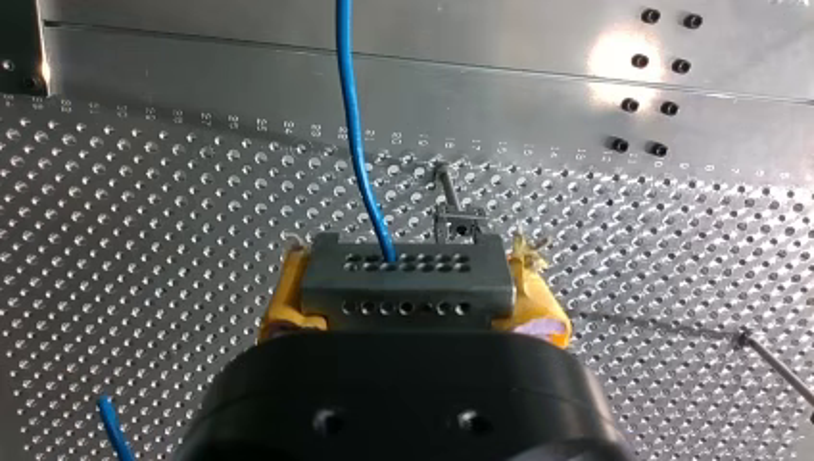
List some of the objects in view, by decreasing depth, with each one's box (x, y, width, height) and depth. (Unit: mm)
1. metal rod: [739, 332, 75, 73], 446 mm
2. metal rod: [436, 163, 25, 46], 435 mm

